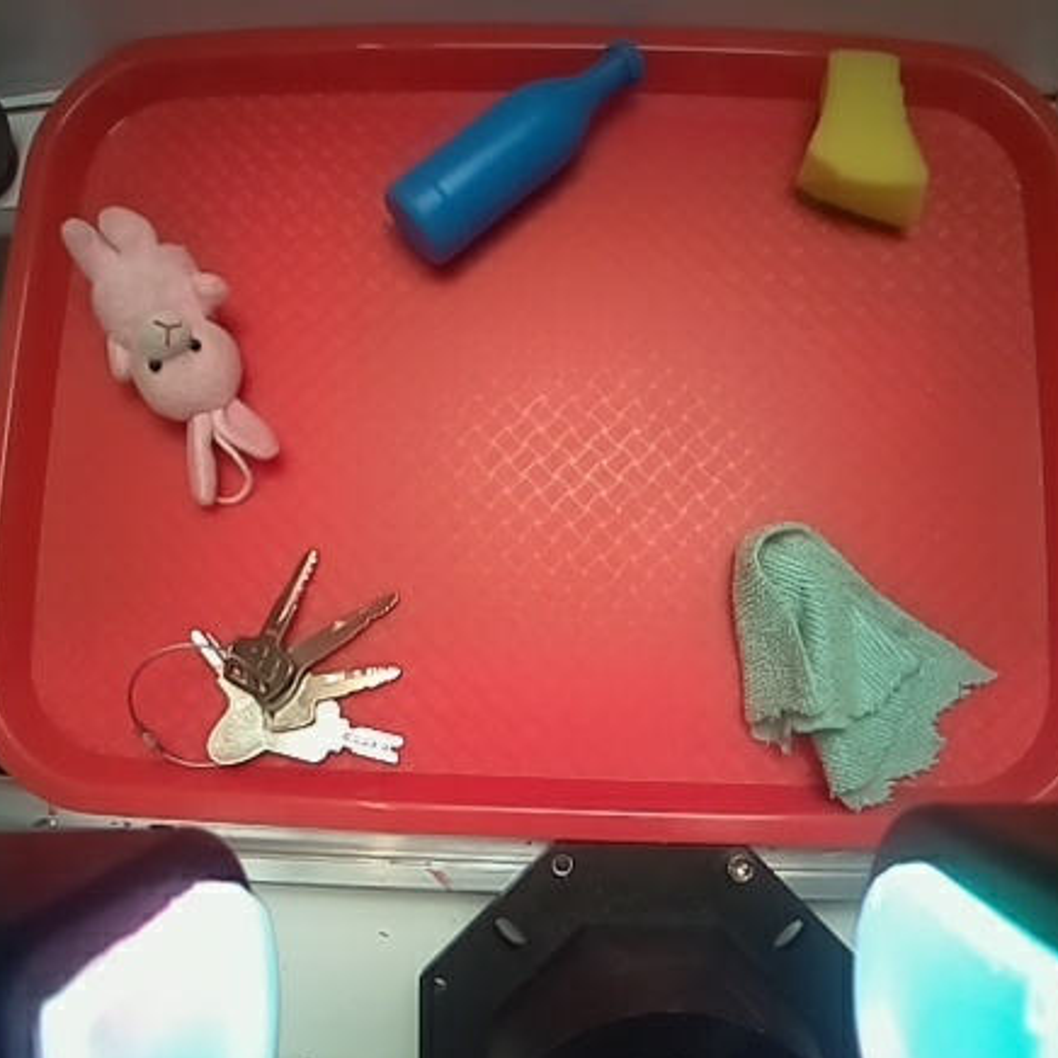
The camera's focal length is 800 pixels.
1. Should I tell a person facing the camera to turn to their left from the yellow sponge to find the pink plush toy?
no
2. Would a person facing the camera see the pink plush toy to the left of the blue bottle at pixel (x=503, y=158)?
no
3. If only the left half of the picture were kept, would the yellow sponge be cropped out?
yes
4. If someone blew on the blue cloth at pixel (x=843, y=663) from the side facing the middle of the photo, which way would it drift in the image, left or right?
right
